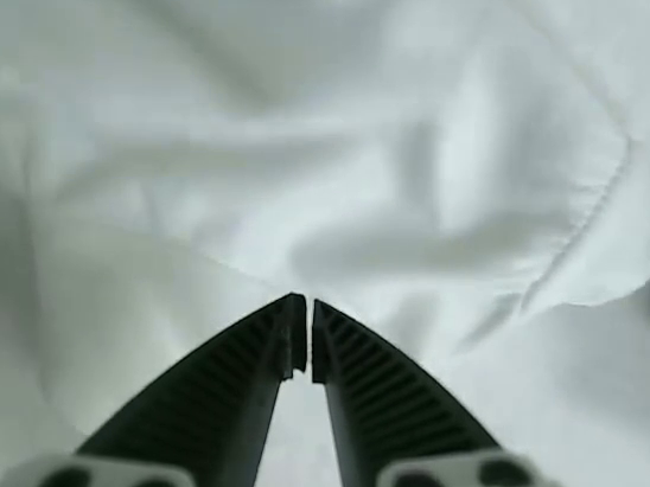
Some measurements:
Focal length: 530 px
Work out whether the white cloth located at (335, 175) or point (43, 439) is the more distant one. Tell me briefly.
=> Farther: point (43, 439)
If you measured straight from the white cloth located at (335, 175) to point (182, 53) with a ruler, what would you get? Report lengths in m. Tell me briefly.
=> Best guess: 0.061 metres.
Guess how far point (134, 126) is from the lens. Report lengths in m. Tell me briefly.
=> It's 0.176 metres away.
